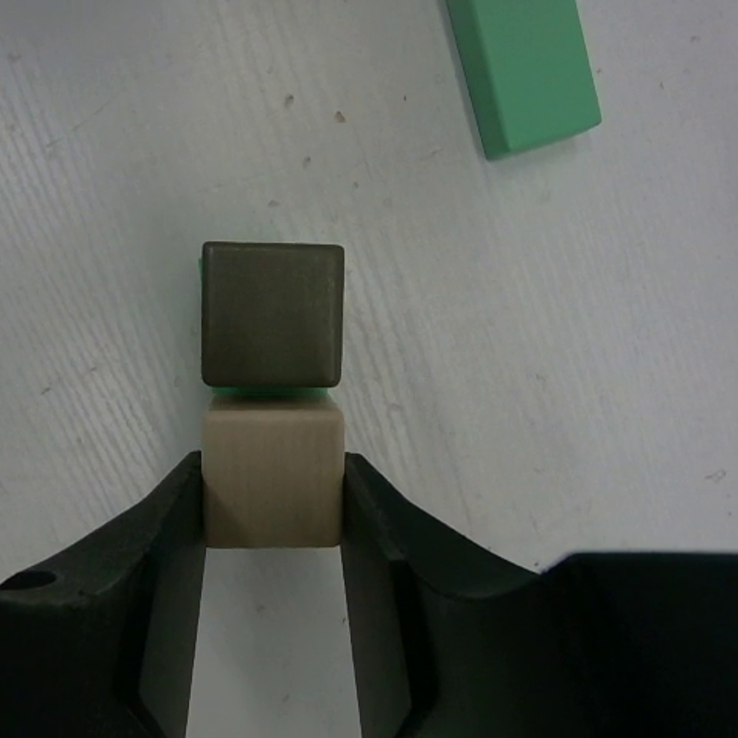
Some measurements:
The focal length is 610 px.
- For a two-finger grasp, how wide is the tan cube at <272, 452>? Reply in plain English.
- Just about 3.0 centimeters.
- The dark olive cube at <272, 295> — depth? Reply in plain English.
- It's roughly 12.1 centimeters from the lens.
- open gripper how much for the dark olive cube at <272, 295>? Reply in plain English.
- About 2.8 centimeters, judging by the image.
